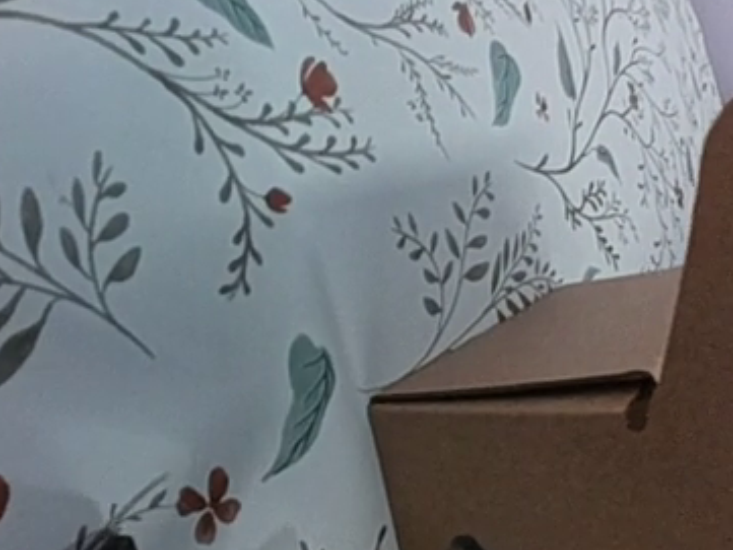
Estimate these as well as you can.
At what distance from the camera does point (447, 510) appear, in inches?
It's about 5.1 inches away.
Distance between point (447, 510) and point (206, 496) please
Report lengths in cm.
Estimated: 4.8 centimetres.
